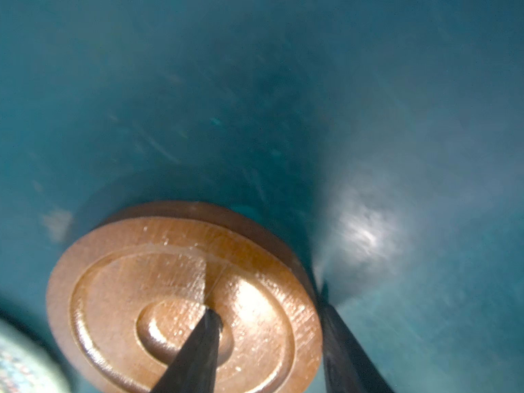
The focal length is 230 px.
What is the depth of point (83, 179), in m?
0.080
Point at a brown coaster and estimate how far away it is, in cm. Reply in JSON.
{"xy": [173, 258], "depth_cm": 7.6}
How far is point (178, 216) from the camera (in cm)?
7.3
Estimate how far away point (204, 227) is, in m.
0.072
